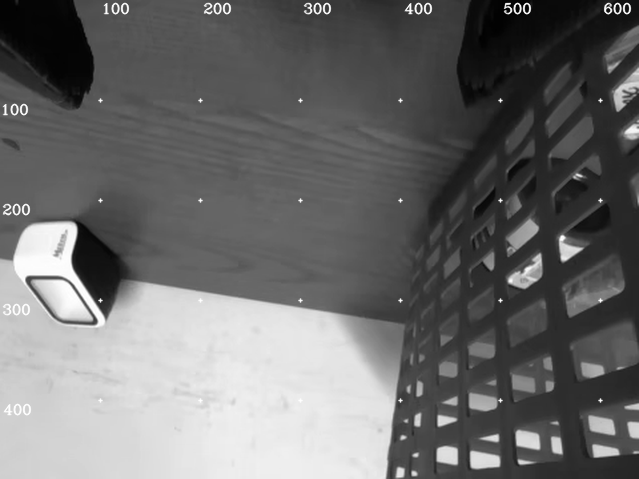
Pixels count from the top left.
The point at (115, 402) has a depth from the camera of 518 millimeters.
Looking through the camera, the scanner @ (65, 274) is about 455 millimeters away.
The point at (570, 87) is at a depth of 205 millimeters.
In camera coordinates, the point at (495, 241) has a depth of 238 millimeters.
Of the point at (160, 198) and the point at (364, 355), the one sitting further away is the point at (364, 355).
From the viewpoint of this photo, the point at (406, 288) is 529 millimeters away.
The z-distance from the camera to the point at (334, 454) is 526 millimeters.
